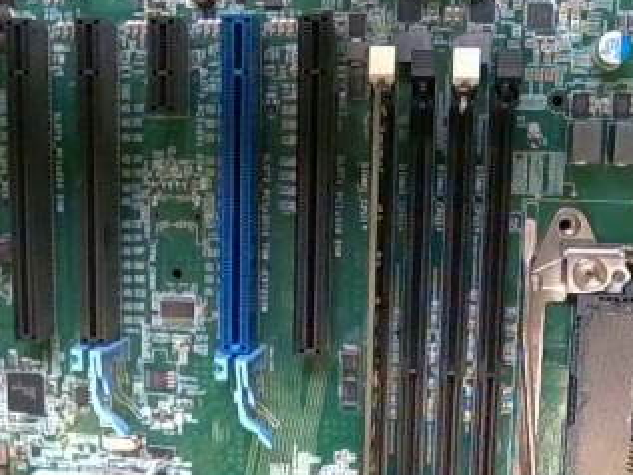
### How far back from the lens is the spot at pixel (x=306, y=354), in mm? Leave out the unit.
215

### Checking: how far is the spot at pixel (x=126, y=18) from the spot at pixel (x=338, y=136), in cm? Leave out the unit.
6.8

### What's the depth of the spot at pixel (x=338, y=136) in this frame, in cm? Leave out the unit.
21.5

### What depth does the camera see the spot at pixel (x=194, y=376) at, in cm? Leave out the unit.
22.6

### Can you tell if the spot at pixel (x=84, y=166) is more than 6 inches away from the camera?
Yes

